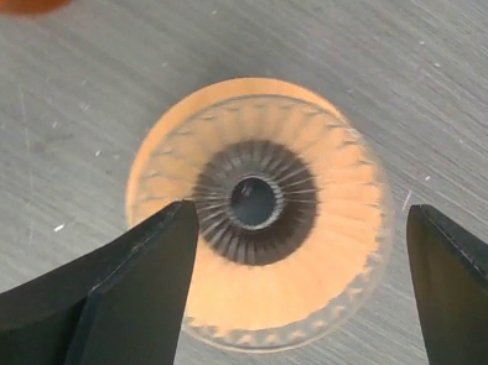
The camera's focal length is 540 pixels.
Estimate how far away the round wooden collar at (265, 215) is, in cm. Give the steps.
Physical size ≈ 13.3 cm
Opposite edges: (200, 91), (327, 332)
Size in the image = sqrt((327 - 200)^2 + (332 - 91)^2) = 272 px
Distance from the camera = focal length * physical size / size in the image = 540 * 13.3 / 272 = 26.4 cm
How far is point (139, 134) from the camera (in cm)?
38.2
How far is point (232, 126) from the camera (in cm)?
25.4
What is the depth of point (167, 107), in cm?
38.7
